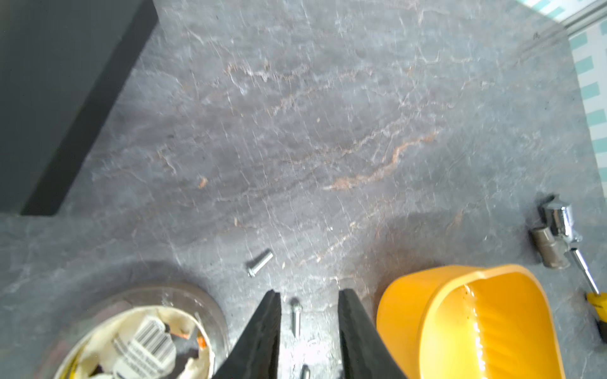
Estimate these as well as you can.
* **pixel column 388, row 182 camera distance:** 9 inches
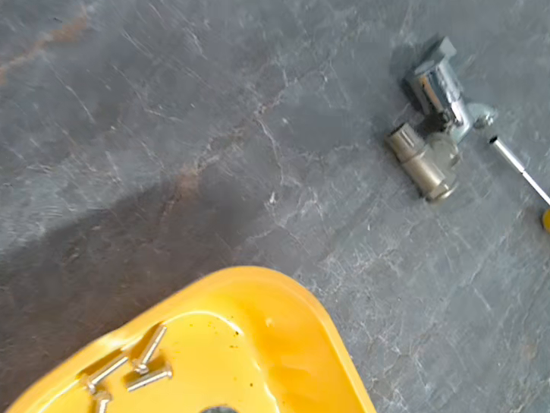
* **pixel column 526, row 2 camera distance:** 19 inches
